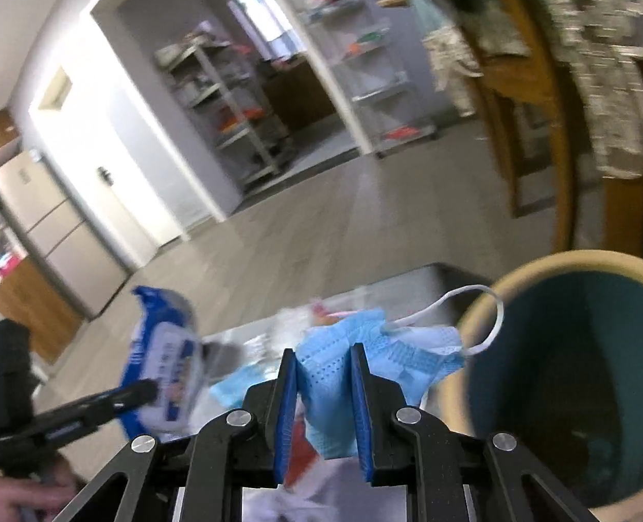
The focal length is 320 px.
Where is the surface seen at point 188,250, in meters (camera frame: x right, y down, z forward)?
(-0.972, -0.084, 2.172)

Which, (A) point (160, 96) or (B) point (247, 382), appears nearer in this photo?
(B) point (247, 382)

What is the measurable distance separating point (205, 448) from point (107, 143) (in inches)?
118.90

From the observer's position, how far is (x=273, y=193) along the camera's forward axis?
2.079 meters

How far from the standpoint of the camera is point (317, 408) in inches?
4.34

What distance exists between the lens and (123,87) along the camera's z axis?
1.676m

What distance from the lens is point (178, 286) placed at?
1.682 meters

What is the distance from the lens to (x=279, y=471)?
0.066 metres

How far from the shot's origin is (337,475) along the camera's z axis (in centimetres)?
24.2

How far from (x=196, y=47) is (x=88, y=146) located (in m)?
1.408

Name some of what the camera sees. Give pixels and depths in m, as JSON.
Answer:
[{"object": "crumpled blue face mask", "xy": [328, 376], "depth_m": 0.113}, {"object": "teal bin", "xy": [582, 269], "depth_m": 0.238}]

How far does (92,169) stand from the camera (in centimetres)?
232.1

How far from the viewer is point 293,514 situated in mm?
208

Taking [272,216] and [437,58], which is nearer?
[437,58]

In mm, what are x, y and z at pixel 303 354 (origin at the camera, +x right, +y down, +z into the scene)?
(-7, 37, 123)

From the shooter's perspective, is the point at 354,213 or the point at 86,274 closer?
the point at 354,213

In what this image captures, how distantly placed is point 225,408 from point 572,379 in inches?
18.34

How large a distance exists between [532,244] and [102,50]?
268.1 cm
